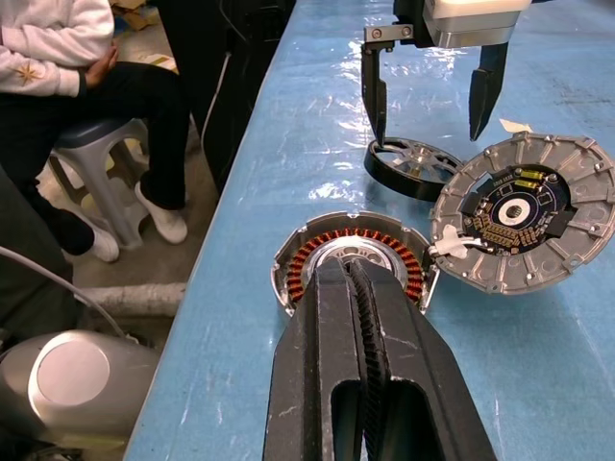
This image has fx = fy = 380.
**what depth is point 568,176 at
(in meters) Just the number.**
0.183

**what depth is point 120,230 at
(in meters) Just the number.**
1.355

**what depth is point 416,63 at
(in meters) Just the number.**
0.499

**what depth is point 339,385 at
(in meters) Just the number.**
0.060

